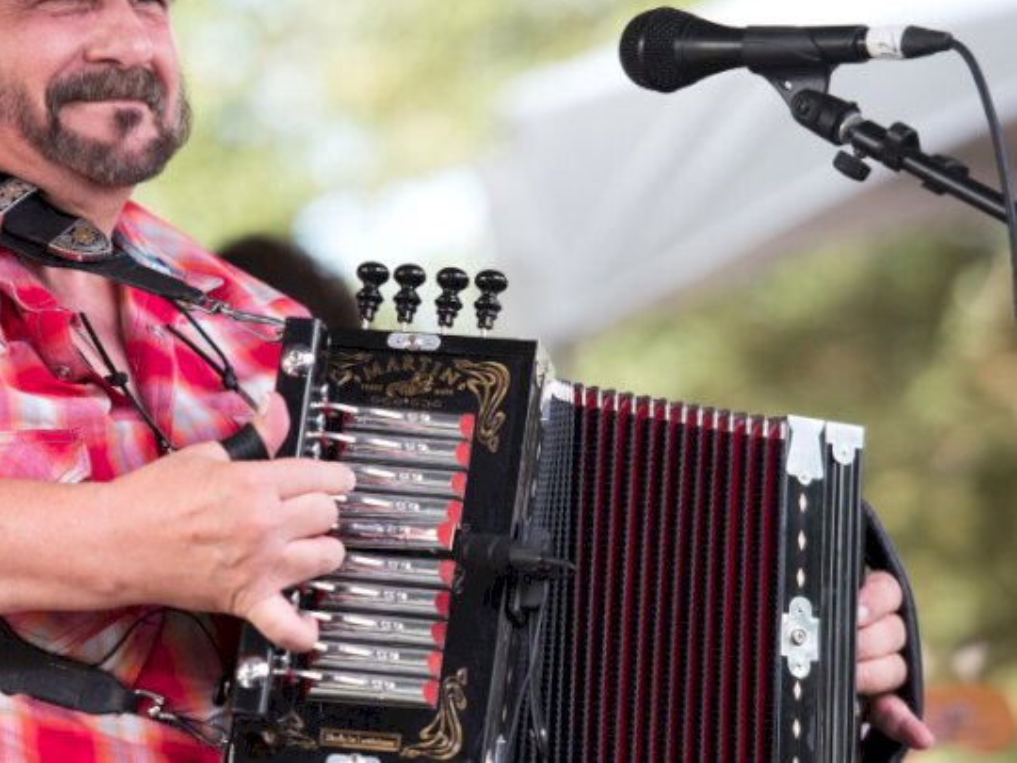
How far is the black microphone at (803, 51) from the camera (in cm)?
441.8
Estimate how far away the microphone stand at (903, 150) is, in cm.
423.8
